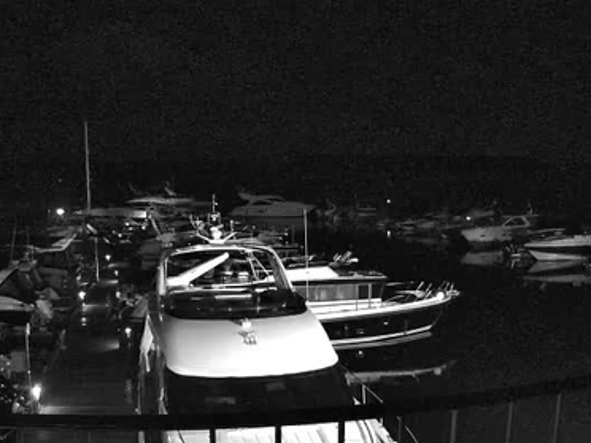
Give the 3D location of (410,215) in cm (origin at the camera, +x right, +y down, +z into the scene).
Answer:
(1274, -66, 6123)

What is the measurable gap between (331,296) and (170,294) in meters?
10.4

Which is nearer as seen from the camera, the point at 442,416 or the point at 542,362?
the point at 442,416

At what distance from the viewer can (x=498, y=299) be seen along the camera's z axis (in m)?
28.4

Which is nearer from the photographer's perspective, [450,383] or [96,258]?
[450,383]

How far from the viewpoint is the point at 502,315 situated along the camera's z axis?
2536 cm

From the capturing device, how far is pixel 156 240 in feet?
100

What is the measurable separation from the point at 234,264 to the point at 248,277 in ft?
8.40

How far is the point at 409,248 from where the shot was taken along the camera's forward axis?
151ft

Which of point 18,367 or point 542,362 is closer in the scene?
point 18,367

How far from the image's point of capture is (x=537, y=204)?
211 ft

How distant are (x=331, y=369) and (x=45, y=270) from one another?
22.6 m

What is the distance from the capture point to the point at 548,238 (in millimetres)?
37842

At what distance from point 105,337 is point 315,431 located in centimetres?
961

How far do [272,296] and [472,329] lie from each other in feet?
59.2

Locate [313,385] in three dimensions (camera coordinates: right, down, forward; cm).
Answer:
(17, 161, 526)

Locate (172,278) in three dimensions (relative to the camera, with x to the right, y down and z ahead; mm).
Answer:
(-2131, 989, 9047)

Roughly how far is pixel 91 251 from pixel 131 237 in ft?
13.1

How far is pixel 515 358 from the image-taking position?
782 inches

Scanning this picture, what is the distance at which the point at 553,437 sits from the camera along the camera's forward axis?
1955 mm

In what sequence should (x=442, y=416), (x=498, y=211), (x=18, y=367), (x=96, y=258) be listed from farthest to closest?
(x=498, y=211), (x=96, y=258), (x=442, y=416), (x=18, y=367)

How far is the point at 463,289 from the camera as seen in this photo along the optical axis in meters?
30.5

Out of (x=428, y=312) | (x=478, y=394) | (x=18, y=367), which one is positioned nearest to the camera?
(x=478, y=394)
